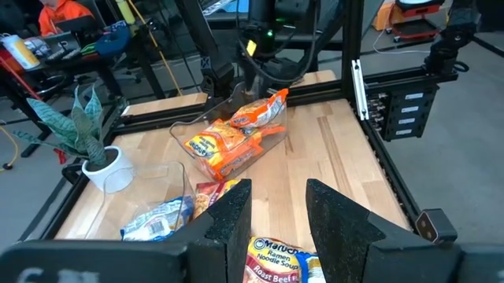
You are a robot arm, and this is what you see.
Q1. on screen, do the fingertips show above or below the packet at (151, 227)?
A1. above

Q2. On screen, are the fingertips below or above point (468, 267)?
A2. above

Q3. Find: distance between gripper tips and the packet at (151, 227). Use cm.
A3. 43.4

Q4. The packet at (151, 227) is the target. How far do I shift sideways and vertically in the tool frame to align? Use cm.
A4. 20.1 to the left, then 25.1 down

